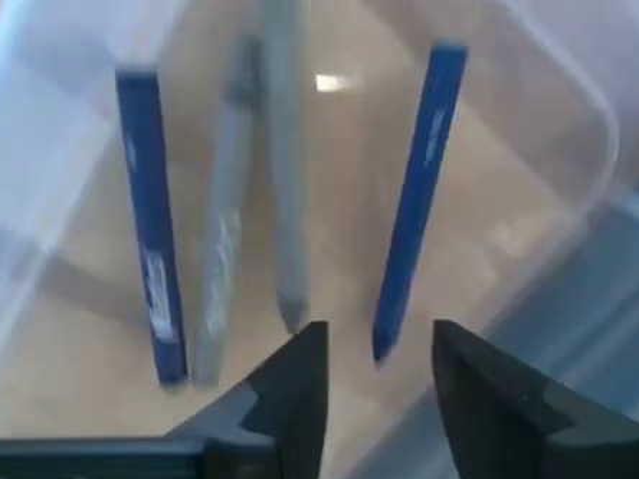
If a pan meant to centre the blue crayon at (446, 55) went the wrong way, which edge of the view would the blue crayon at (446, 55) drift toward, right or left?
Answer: right
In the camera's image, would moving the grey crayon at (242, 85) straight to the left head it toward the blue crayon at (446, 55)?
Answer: no
